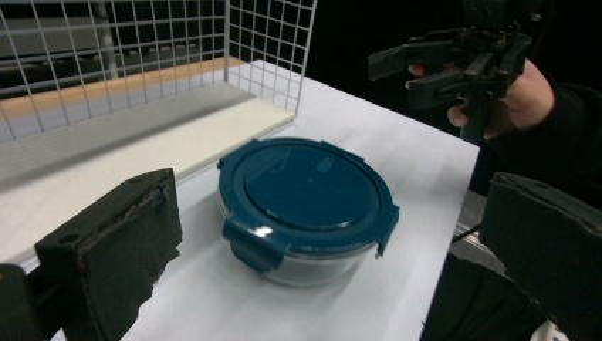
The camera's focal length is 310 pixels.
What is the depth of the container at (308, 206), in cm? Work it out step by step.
Actual size ≈ 13.9 cm
Opposite edges: (225, 216), (396, 205)
Size in pixels = √((396 - 225)² + (216 - 205)²) = 171 px
Distance from the camera = focal length · actual size / size in pixels = 310 · 13.9 / 171 = 25.2 cm
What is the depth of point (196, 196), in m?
0.323
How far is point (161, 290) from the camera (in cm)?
23.4
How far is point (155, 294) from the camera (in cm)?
23.1
